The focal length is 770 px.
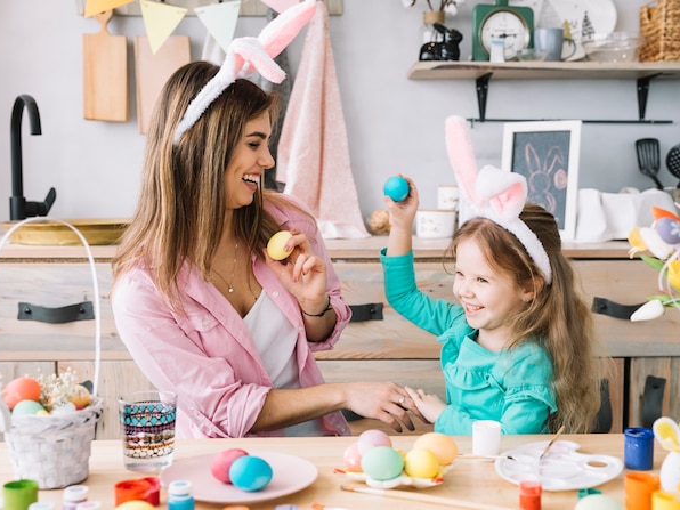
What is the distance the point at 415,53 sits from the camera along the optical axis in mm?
2680

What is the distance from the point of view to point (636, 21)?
2687mm

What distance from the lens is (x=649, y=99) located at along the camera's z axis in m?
2.74

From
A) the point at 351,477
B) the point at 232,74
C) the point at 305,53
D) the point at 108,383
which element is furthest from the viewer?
the point at 305,53

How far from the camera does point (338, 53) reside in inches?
106

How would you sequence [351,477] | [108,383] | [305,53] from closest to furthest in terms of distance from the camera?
1. [351,477]
2. [108,383]
3. [305,53]

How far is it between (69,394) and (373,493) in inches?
16.3

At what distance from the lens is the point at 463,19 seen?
266cm

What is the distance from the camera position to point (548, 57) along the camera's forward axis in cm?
252

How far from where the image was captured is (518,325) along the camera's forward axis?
152cm

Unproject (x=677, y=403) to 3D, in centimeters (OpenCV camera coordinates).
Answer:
(98, 43, 224)

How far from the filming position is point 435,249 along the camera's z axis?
222 cm

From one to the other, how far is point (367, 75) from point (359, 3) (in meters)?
0.24

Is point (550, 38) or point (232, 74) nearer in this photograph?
point (232, 74)

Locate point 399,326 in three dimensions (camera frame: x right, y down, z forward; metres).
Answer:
(0.17, 0.21, 2.23)

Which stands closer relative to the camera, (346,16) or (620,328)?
(620,328)

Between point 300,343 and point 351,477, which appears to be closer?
point 351,477

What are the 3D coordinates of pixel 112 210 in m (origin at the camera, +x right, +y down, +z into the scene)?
(-0.80, -0.16, 2.72)

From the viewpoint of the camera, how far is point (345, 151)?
2.61m

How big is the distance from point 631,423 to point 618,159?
3.25 feet

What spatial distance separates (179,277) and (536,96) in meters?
1.70

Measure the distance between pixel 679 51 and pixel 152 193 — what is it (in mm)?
1855

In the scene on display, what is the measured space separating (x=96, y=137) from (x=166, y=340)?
148 centimetres
